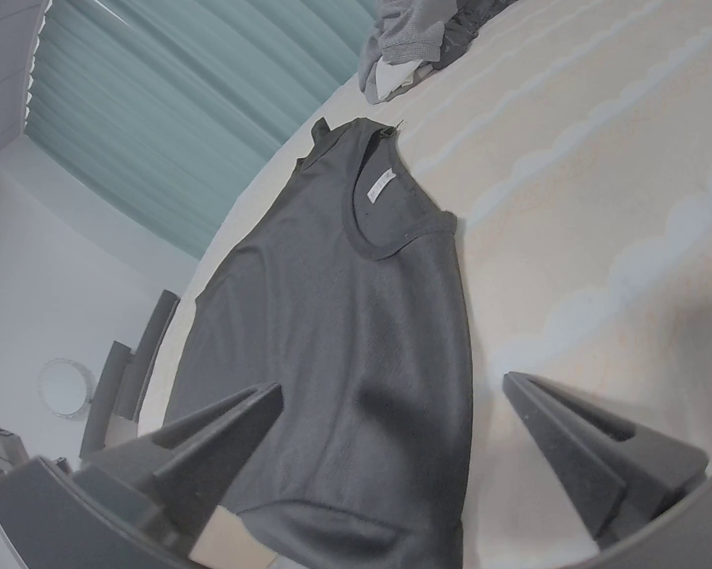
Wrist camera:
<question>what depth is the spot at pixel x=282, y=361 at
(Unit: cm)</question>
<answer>The camera is 18.6 centimeters from the spot at pixel x=282, y=361.</answer>
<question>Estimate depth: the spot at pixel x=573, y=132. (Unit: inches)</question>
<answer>Somewhere near 3.5 inches.</answer>
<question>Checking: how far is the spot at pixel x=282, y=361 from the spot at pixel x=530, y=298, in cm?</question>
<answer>Estimated: 16.6 centimeters.</answer>
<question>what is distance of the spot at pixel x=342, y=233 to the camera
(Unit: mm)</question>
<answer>210 millimeters from the camera.</answer>
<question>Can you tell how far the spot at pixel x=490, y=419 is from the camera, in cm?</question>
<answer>Close to 7.5 centimeters.</answer>
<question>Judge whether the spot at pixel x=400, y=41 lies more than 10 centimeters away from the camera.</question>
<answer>Yep</answer>
